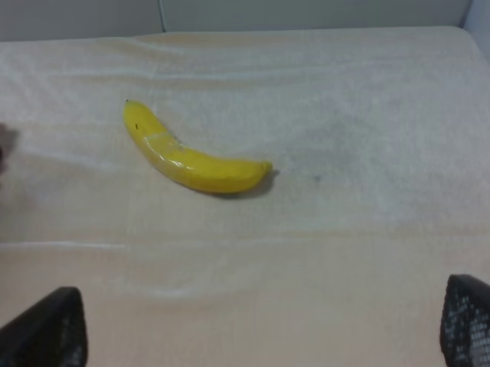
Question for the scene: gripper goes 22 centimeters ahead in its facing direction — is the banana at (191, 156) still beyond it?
yes
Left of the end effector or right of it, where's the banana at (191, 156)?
left
